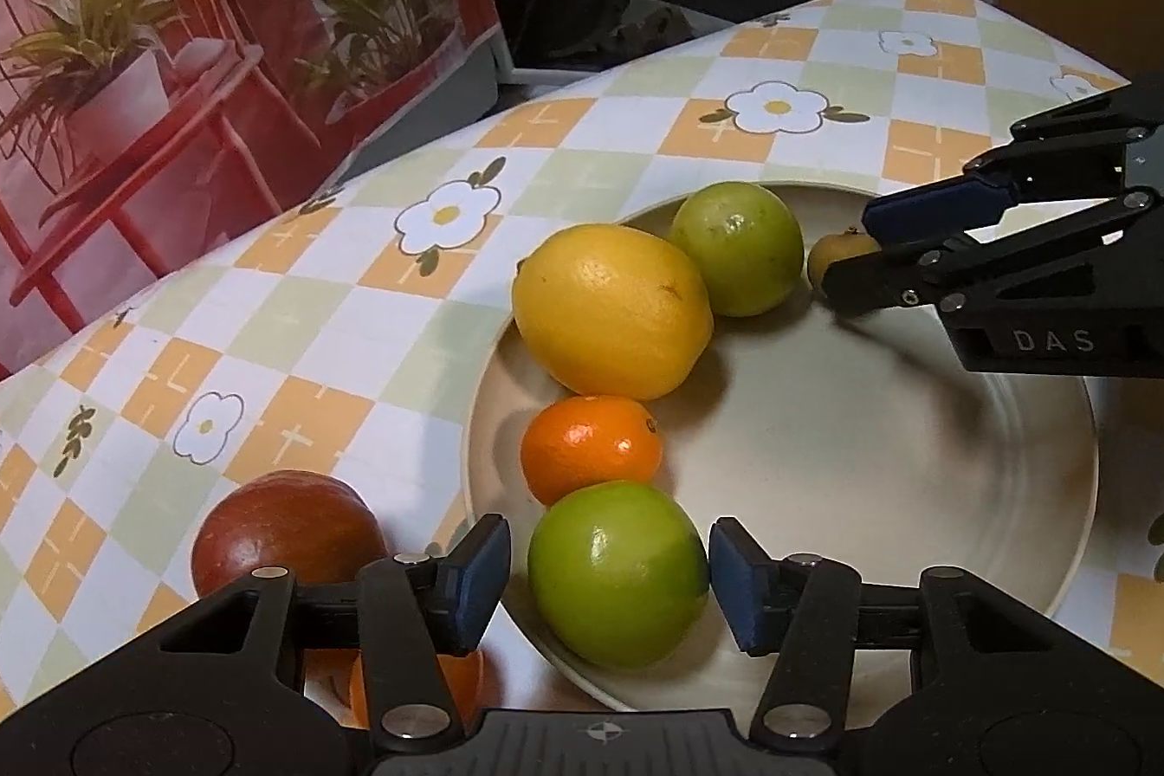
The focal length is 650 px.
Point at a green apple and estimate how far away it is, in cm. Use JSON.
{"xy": [617, 559], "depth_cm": 13.7}
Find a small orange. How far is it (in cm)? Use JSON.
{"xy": [587, 439], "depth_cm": 17.7}
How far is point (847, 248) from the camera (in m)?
0.208
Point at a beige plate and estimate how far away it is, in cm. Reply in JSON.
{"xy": [852, 442], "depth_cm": 19.6}
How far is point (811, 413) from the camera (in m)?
0.205
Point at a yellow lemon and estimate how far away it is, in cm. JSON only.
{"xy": [611, 306], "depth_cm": 18.2}
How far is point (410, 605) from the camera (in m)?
0.088
